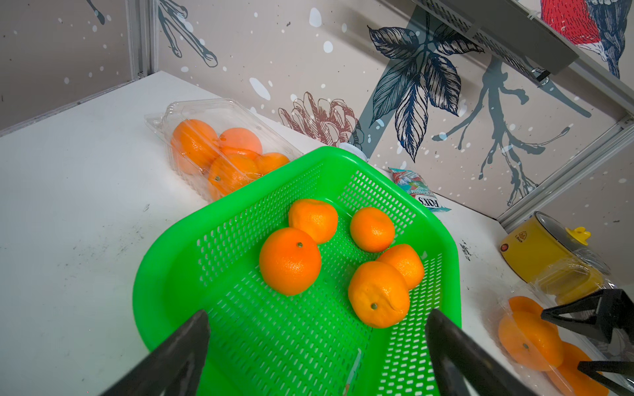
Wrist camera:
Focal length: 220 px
Q: How do I reposition the tool tip sideways and up or down so it's aimed at the green tray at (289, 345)?
A: Left: 2.9 cm, down: 16.1 cm.
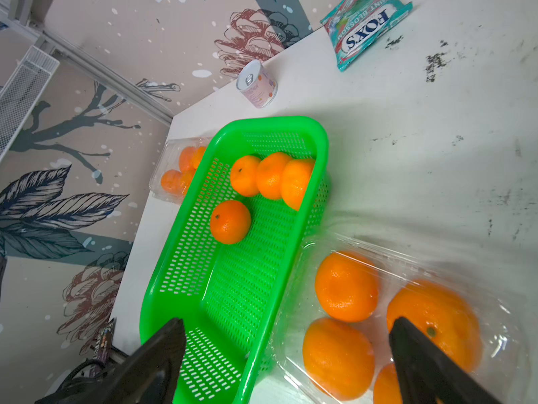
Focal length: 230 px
Q: How do I reposition the tool tip sideways and up or down so it's aimed at the orange at (337, 348)?
A: Right: 4.8 cm, down: 13.3 cm.
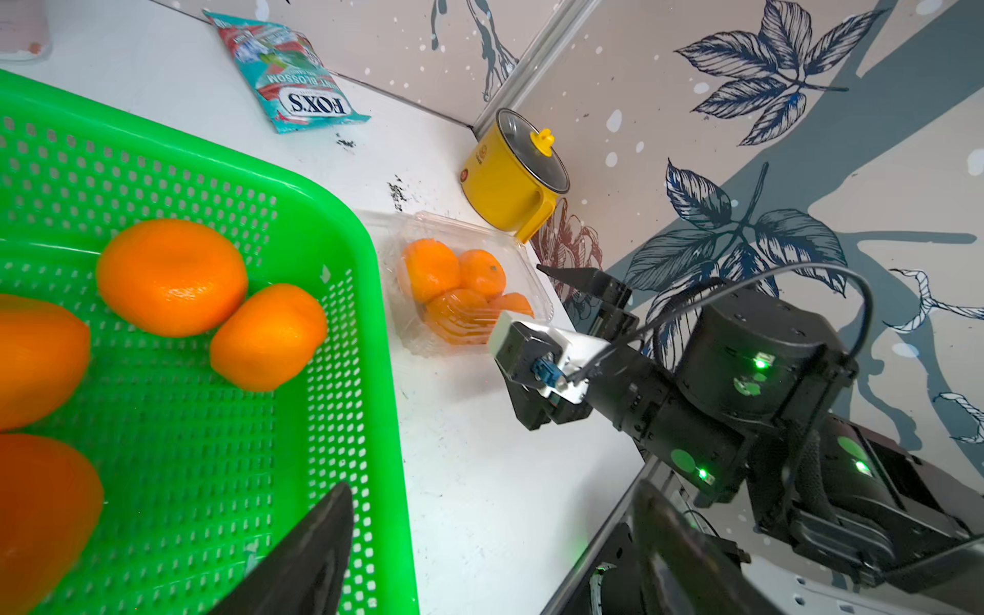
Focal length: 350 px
Q: How do I reposition the tool tip sideways and up or down so it's aimed at the orange at (169, 267)?
A: Left: 19.8 cm, up: 0.9 cm.
